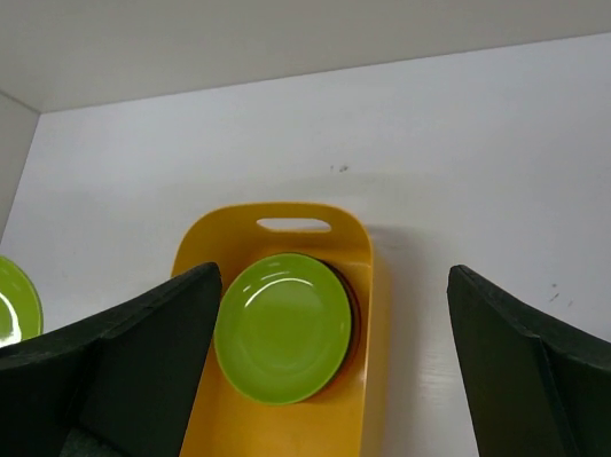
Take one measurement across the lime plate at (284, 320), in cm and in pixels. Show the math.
Actual size ≈ 14.9 cm
Edges: (266, 403), (301, 254)
Apparent size = √((301 − 266)² + (403 − 254)²) = 153 px
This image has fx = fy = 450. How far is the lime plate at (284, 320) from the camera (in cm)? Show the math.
Depth = focal length × actual size / apparent size = 450 × 14.9 / 153 = 43.8 cm
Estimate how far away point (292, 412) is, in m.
0.474
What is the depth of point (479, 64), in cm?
53.4
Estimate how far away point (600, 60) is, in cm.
48.9
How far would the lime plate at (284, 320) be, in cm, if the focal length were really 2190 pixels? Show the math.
Depth = focal length × actual size / apparent size = 2190 × 14.9 / 153 = 213.3 cm
